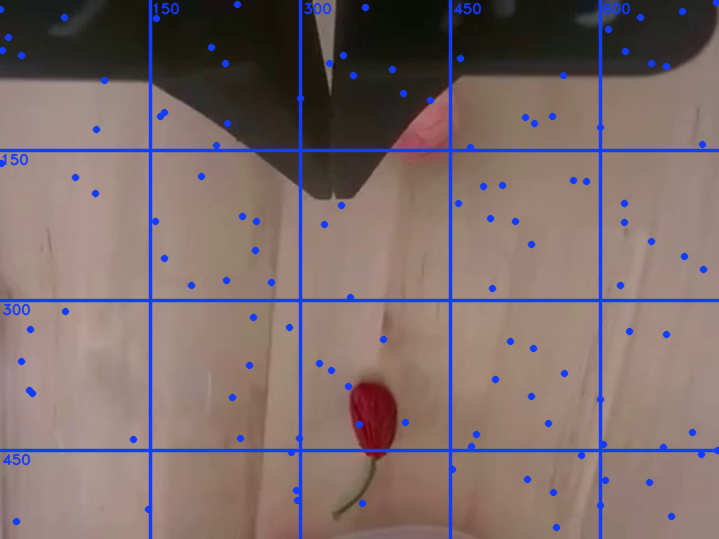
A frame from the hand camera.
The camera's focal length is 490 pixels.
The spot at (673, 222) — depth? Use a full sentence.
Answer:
The z-distance from the camera to the spot at (673, 222) is 16.4 centimeters.
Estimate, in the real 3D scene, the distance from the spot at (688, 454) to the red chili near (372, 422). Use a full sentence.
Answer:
The straight-line distance between the spot at (688, 454) and the red chili near (372, 422) is 12.0 centimeters.
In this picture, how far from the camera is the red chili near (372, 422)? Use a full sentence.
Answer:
The estimated depth of the red chili near (372, 422) from the camera is 19.3 centimeters.
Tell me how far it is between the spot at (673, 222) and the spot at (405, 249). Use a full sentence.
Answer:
The 3D distance between the spot at (673, 222) and the spot at (405, 249) comes to 9.5 centimeters.
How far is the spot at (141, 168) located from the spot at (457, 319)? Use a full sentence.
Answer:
As the crow flies, the spot at (141, 168) to the spot at (457, 319) is 14.2 centimeters.
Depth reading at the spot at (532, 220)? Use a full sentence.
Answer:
In camera coordinates, the spot at (532, 220) has a depth of 17.4 centimeters.
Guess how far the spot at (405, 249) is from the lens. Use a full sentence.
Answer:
The scene depth at the spot at (405, 249) is 18.6 centimeters.
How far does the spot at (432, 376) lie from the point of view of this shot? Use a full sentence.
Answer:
From where the picture was taken, the spot at (432, 376) is about 19.3 centimeters away.
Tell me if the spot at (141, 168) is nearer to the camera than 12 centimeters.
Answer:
no
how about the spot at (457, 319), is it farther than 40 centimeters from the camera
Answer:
no
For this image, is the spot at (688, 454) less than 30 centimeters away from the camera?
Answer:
yes
